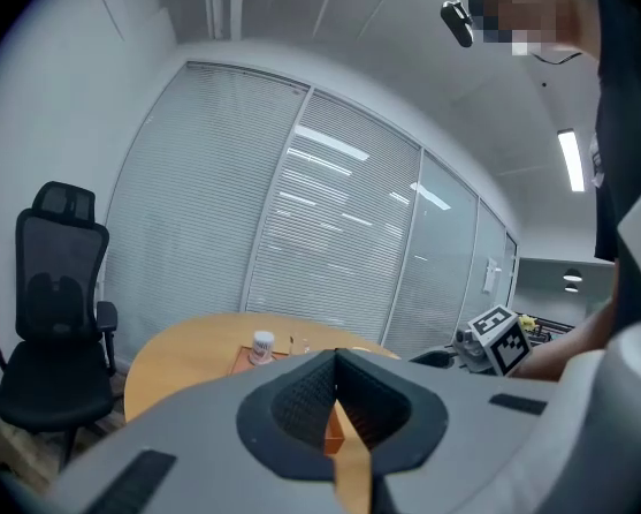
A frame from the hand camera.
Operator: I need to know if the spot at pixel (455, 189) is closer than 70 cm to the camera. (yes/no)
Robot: No.
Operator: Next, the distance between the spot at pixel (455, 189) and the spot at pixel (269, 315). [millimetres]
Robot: 2049 mm.
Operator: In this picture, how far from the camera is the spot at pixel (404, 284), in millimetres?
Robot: 1307 mm.
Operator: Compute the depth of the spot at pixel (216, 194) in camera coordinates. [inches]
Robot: 36.3 in.
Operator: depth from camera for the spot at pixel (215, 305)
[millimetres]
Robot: 954 mm.
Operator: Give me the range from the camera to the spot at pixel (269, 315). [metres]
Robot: 0.935 m.
